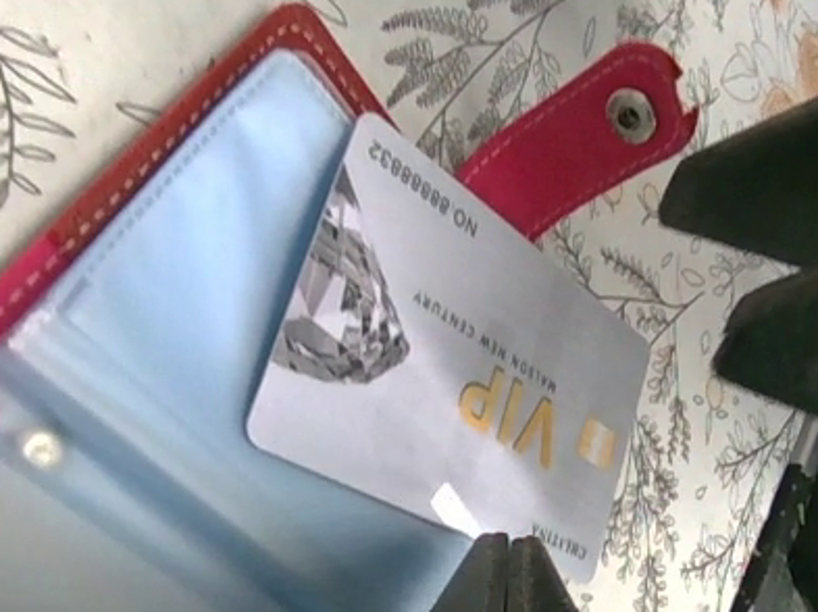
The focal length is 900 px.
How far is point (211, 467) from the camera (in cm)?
12.2
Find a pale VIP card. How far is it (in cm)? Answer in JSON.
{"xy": [448, 396], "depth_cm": 15.0}
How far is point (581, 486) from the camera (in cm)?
17.9
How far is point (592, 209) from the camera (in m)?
0.203
